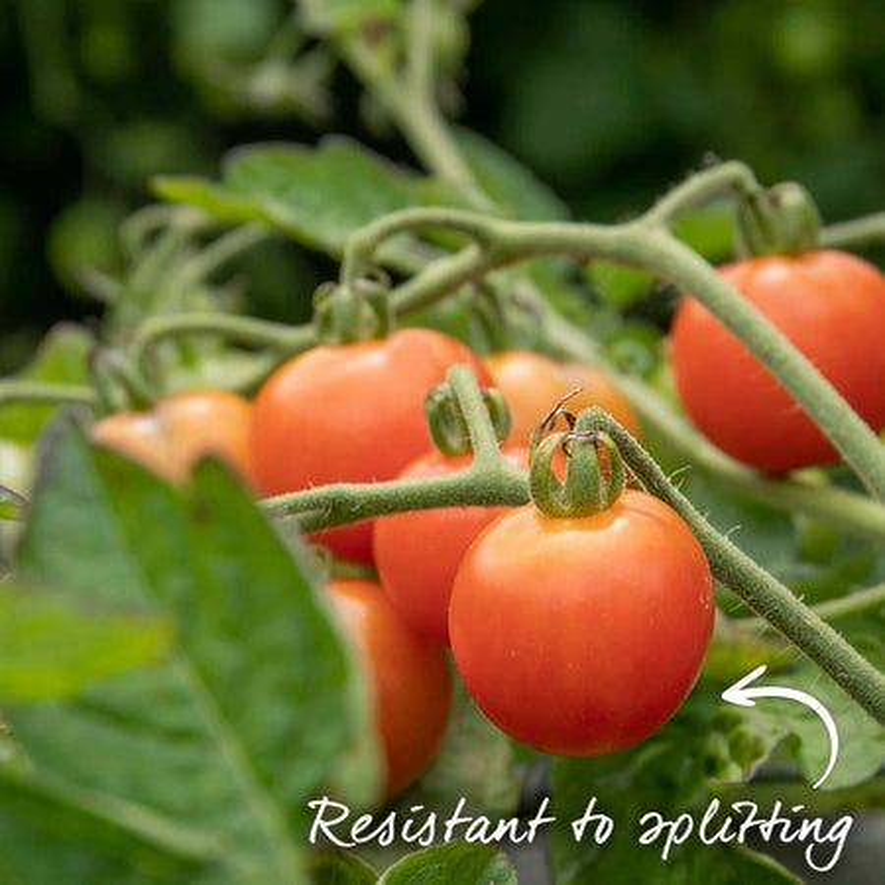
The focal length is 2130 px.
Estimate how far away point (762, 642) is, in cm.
29.1
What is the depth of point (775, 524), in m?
0.358
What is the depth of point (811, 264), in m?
0.316
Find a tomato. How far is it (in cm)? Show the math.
Location: (583, 624)
Edge pixels: (469, 689), (703, 553)
Apparent span = √((703 - 469)² + (689 - 553)²) = 271 px
Physical span ≈ 3.0 cm
Distance = focal length · physical span / apparent span = 2130 · 3.0 / 271 = 23.6 cm
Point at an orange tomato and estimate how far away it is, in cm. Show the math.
Location: (396, 679)
Edge pixels: (362, 581), (425, 769)
Apparent span = √((425 - 362)² + (769 - 581)²) = 198 px
Physical span ≈ 2.7 cm
Distance = focal length · physical span / apparent span = 2130 · 2.7 / 198 = 29.0 cm
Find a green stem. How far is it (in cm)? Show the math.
Location: (417, 492)
Edge pixels: (270, 514), (498, 451)
Apparent span = √((498 - 270)² + (514 - 451)²) = 237 px
Physical span ≈ 2.8 cm
Distance = focal length · physical span / apparent span = 2130 · 2.8 / 237 = 25.2 cm
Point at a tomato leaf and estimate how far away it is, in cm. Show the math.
Location: (301, 191)
Edge pixels: (156, 191), (421, 191)
Apparent span = 421 - 156 = 265 px
Physical span ≈ 4.6 cm
Distance = focal length · physical span / apparent span = 2130 · 4.6 / 265 = 37.0 cm
